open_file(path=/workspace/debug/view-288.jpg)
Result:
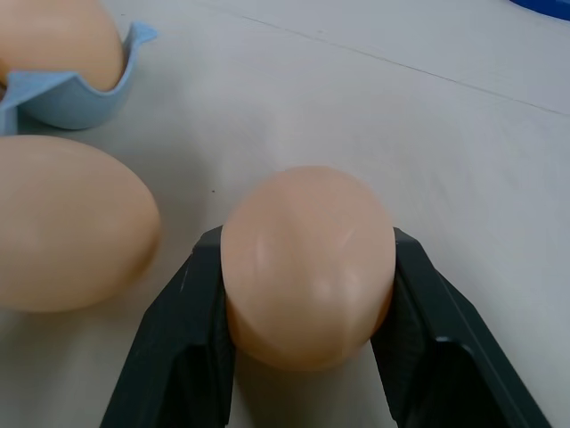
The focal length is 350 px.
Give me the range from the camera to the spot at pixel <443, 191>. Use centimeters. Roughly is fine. 13 cm
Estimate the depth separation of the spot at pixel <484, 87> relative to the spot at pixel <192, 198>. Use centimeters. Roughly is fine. 8 cm
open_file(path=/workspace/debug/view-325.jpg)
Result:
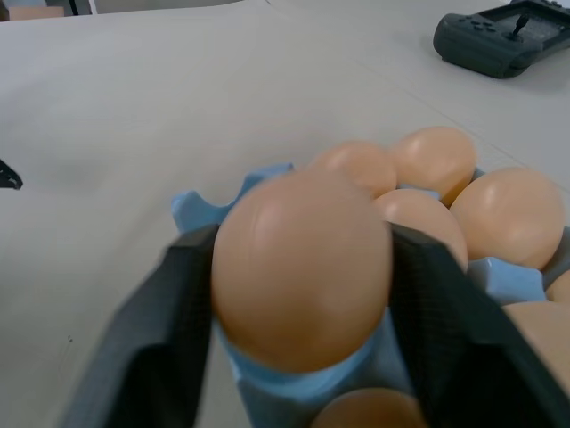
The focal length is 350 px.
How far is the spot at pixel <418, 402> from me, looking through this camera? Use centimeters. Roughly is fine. 7 cm
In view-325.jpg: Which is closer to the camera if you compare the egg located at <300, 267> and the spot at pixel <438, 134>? the egg located at <300, 267>
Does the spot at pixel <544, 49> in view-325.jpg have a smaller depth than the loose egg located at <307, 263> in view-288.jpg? no
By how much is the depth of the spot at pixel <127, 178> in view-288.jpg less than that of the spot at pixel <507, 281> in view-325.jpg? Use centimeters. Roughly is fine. 5 cm
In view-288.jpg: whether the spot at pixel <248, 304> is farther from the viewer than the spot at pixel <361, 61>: no
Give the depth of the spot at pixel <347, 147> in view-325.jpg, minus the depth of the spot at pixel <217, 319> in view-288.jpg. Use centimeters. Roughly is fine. 10 cm
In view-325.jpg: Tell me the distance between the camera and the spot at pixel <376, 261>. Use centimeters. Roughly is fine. 7 cm
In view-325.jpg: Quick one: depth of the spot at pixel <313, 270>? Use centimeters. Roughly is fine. 7 cm
